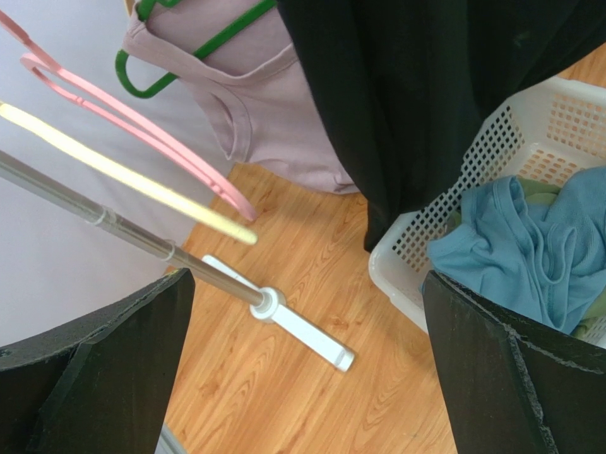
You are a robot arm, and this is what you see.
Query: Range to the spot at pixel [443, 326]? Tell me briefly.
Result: About 0.125 m from the camera.
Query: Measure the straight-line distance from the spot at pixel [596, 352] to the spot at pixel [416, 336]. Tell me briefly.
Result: 0.523 m or so.
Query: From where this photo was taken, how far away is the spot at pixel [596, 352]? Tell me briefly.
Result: The spot at pixel [596, 352] sits about 0.078 m away.
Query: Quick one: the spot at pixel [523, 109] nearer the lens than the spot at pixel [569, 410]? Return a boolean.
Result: false
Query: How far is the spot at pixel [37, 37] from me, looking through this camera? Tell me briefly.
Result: The depth is 0.587 m.
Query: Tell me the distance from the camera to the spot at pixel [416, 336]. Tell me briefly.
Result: Roughly 0.575 m.
